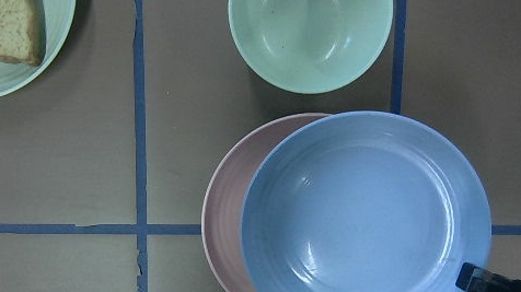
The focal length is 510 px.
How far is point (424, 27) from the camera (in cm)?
46.3
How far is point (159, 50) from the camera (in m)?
0.46
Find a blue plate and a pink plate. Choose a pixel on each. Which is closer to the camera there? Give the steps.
Blue plate: at (367, 210), depth ≈ 42.1 cm
Pink plate: at (232, 175), depth ≈ 46.9 cm
Compare the depths: 42.1 < 46.9
Closer: blue plate
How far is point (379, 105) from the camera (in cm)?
47.8
